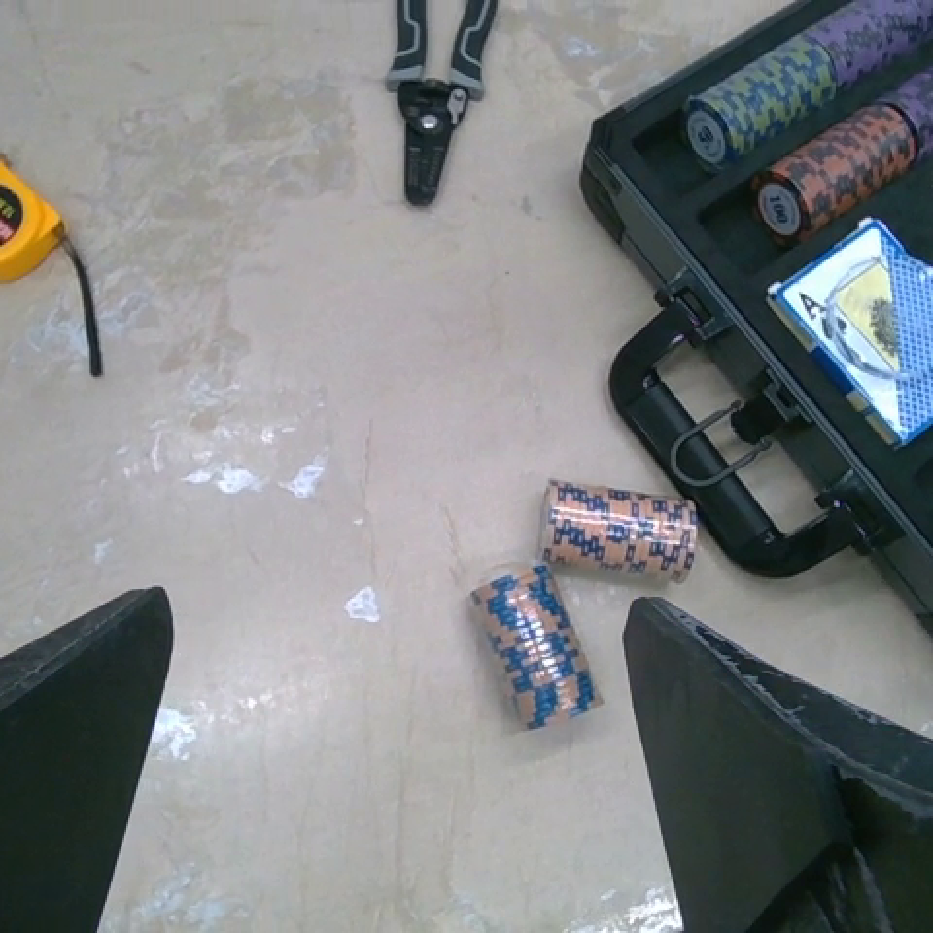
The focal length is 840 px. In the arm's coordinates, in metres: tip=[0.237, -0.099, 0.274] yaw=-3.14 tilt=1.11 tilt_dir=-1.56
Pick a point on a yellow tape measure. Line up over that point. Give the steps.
Yellow tape measure: at (0, 228)
Going straight down, the gripper lands at: (423, 671)
Error right in the picture ≈ -0.226 m
Error up in the picture ≈ 0.223 m
Picture right, in the arm's axes = (cos(yaw), sin(yaw)) = (cos(-3.14), sin(-3.14)) = (-1.000, -0.002)
Picture up, in the arm's axes = (-sin(yaw), cos(yaw)) = (0.002, -1.000)
Move = error right × picture right + error up × picture up = -0.226 × (-1.000, -0.002) + 0.223 × (0.002, -1.000) = (0.226, -0.223) m
New position = tip + move = (0.237, -0.099) + (0.226, -0.223) = (0.463, -0.322) m
Distance to move = √(0.226² + (-0.223)²) = 0.317 m
Already lined up (within 0.02 m)? 0.317 ≥ 0.02, so no
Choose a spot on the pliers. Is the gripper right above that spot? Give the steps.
Pliers: at (430, 98)
Going straight down, the gripper lands at: (423, 671)
Error right in the picture ≈ -0.001 m
Error up in the picture ≈ 0.313 m
Picture right, in the arm's axes = (cos(yaw), sin(yaw)) = (cos(-3.14), sin(-3.14)) = (-1.000, -0.002)
Picture up, in the arm's axes = (-sin(yaw), cos(yaw)) = (0.002, -1.000)
Move = error right × picture right + error up × picture up = -0.001 × (-1.000, -0.002) + 0.313 × (0.002, -1.000) = (0.002, -0.313) m
New position = tip + move = (0.237, -0.099) + (0.002, -0.313) = (0.239, -0.412) m
Distance to move = √(0.002² + (-0.313)²) = 0.313 m
Lined up (within 0.02 m)? 0.313 ≥ 0.02, so no
